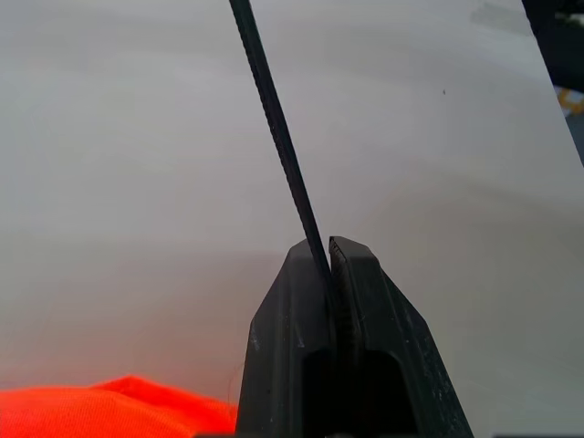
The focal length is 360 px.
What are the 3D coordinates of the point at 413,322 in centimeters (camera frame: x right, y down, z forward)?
(2.2, 1.8, 6.6)

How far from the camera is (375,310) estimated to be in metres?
0.07

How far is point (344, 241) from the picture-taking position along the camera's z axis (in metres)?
0.09

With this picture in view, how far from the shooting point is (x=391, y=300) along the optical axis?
68 millimetres

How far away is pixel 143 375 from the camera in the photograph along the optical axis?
0.308ft

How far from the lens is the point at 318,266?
7.4 cm

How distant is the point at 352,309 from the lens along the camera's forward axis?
0.07 meters

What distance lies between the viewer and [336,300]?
7.1 cm

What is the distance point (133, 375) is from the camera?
0.308ft

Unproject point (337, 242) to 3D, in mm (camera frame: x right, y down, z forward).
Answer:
(11, 5, 85)

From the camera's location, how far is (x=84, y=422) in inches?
3.50
